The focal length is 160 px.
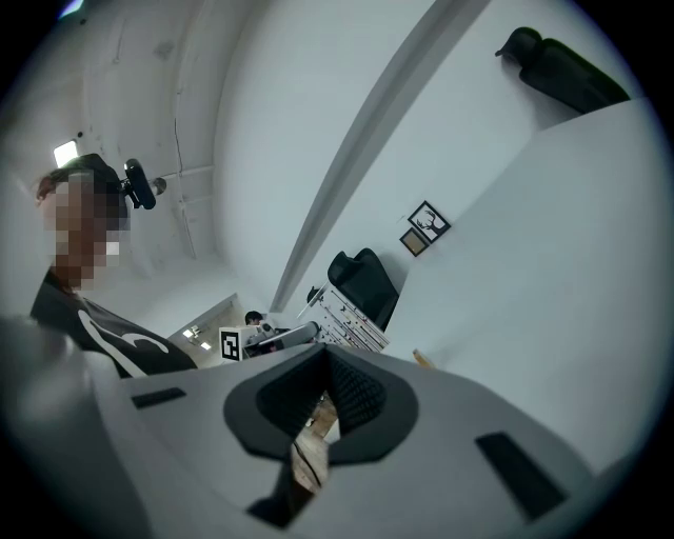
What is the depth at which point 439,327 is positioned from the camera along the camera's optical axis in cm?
30.0

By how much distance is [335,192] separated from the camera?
1.001 meters

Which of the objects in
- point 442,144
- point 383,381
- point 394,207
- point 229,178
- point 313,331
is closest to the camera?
point 383,381

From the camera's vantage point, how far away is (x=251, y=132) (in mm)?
952

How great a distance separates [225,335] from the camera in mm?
253

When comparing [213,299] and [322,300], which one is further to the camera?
[213,299]

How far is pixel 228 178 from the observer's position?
1.392 m

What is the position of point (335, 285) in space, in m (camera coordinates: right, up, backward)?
(0.009, -0.127, -1.247)

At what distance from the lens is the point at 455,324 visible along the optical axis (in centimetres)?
26.3

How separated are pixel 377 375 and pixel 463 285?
38.9cm

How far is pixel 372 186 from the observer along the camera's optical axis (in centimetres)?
86.9

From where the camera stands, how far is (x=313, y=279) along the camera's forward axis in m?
1.565

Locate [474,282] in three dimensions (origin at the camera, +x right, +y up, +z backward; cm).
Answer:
(31.7, -2.9, -29.3)

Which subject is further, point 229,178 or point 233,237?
point 233,237

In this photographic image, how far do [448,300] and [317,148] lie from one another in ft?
3.156

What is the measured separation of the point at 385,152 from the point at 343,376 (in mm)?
992

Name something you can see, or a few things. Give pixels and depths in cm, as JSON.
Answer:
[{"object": "holder", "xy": [423, 360], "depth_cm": 21.6}, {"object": "card", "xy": [351, 320], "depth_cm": 24.2}]

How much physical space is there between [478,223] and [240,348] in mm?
774
